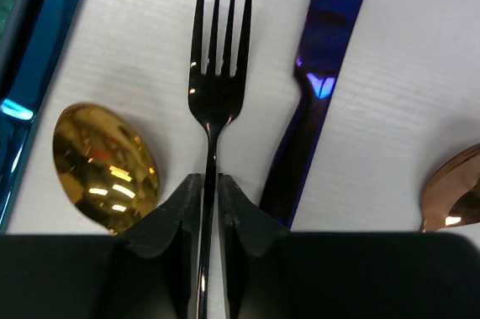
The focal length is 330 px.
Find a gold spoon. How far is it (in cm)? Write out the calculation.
Position in the image: (106, 166)
Edges: (66, 193), (139, 136)
Apparent span = sqrt((139 - 66)**2 + (193 - 136)**2) = 93 px
True span ~ 3.6 cm
Depth = focal length * true span / apparent span = 330 * 3.6 / 93 = 12.8 cm
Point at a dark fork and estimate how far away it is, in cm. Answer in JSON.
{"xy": [215, 86], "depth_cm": 13.6}
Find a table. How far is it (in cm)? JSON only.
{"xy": [413, 36], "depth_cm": 13.3}
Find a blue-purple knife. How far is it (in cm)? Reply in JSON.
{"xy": [324, 78], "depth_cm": 13.5}
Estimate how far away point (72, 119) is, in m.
0.116
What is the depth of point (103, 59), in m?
0.138
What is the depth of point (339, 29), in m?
0.131
